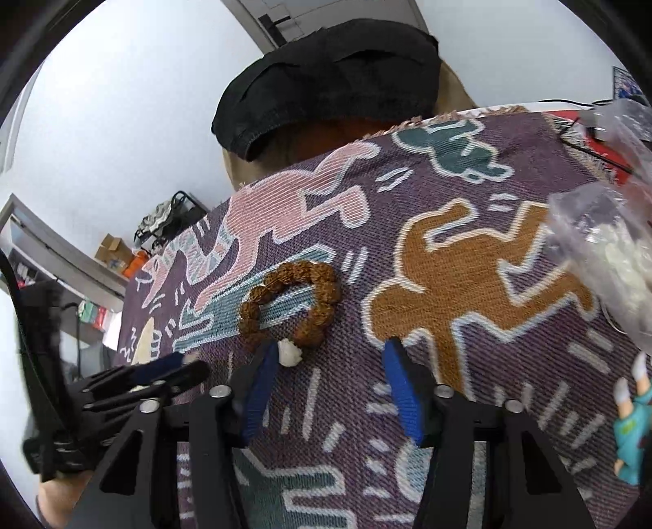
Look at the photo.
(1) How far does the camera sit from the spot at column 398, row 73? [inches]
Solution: 12.1 in
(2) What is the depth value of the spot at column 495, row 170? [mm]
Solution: 182 mm
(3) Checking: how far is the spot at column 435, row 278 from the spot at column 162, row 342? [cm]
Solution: 34.1 cm
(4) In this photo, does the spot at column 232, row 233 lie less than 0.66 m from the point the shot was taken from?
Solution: yes
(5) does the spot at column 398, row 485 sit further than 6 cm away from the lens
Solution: yes
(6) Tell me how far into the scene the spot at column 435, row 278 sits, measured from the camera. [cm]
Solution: 16.8 cm
